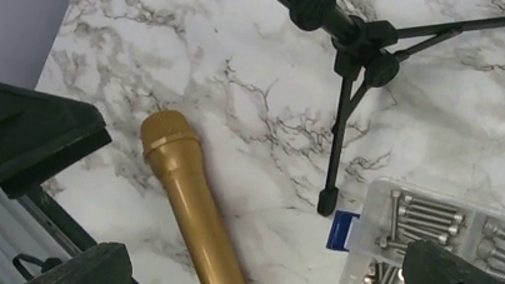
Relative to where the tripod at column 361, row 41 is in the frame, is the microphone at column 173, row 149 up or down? down
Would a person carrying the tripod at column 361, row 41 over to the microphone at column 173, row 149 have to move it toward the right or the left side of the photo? left
